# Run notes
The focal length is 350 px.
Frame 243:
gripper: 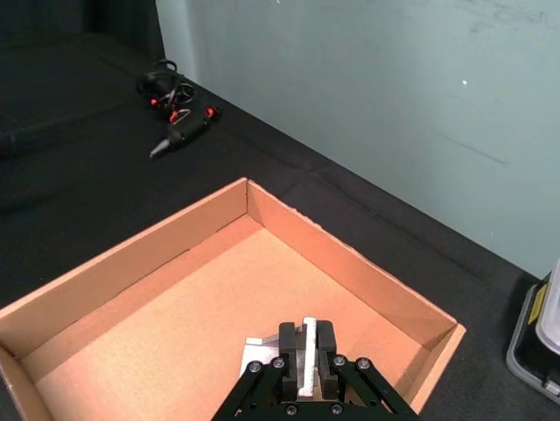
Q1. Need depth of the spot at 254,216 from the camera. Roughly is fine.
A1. The spot at 254,216 sits 32 centimetres from the camera.

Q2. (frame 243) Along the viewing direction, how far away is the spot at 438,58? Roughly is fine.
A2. The spot at 438,58 sits 51 centimetres from the camera.

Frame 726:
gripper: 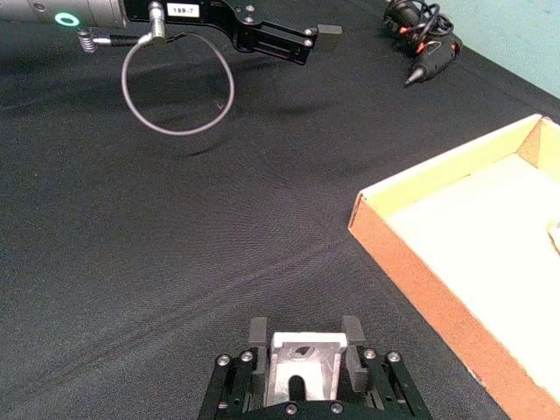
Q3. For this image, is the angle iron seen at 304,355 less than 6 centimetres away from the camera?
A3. no

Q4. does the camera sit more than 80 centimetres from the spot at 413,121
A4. no

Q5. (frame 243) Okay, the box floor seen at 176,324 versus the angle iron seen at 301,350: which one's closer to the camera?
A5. The nearer to the camera, of the box floor seen at 176,324 and the angle iron seen at 301,350, is the angle iron.

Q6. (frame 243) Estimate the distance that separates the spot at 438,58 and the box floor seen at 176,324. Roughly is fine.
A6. The vector from the spot at 438,58 to the box floor seen at 176,324 has a length of 52 centimetres.

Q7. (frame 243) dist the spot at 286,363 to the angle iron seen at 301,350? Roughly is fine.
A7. Measured in 3D, the distance from the spot at 286,363 to the angle iron seen at 301,350 is 1 centimetre.

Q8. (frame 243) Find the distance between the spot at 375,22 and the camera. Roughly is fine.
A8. Measured from the camera, the spot at 375,22 is 56 centimetres away.

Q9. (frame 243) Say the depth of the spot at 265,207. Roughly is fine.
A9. The spot at 265,207 is at a depth of 30 centimetres.

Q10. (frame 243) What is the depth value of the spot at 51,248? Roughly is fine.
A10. The camera is separated from the spot at 51,248 by 28 centimetres.

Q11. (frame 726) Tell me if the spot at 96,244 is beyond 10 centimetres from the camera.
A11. yes

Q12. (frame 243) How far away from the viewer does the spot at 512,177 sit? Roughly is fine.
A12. The image puts the spot at 512,177 at a depth of 52 centimetres.

